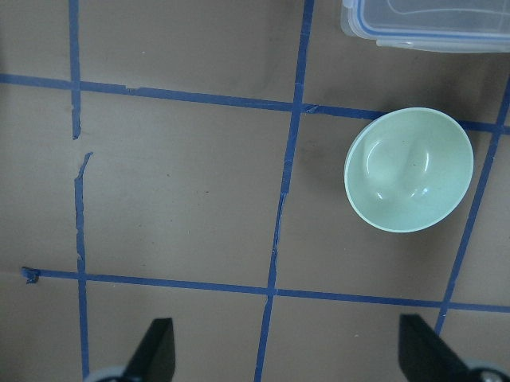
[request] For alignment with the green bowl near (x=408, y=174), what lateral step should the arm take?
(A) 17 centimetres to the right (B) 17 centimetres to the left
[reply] A
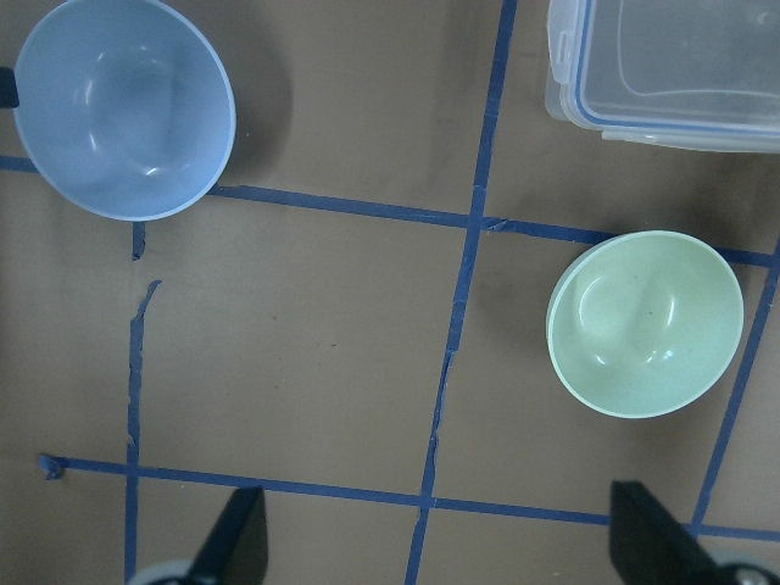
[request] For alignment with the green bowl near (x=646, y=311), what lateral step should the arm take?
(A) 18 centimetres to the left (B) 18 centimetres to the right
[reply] B
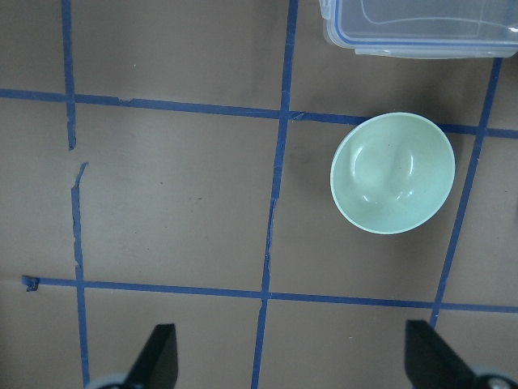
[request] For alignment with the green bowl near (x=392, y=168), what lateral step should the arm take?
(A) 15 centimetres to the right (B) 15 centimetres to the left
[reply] A
